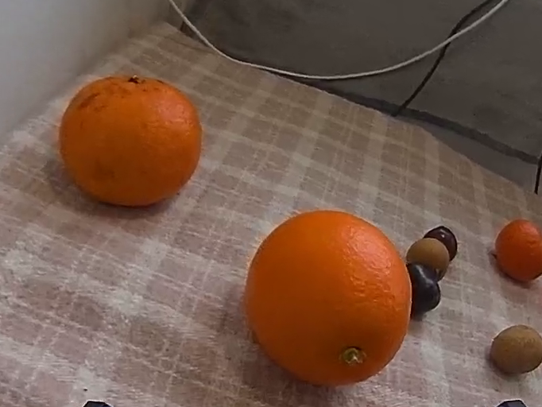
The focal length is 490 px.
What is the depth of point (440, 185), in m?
0.36
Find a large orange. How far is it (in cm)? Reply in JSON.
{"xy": [325, 288], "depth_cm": 16.4}
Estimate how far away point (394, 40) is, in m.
0.39
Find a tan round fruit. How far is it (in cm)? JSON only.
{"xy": [515, 350], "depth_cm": 23.8}
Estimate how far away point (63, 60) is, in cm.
26.0
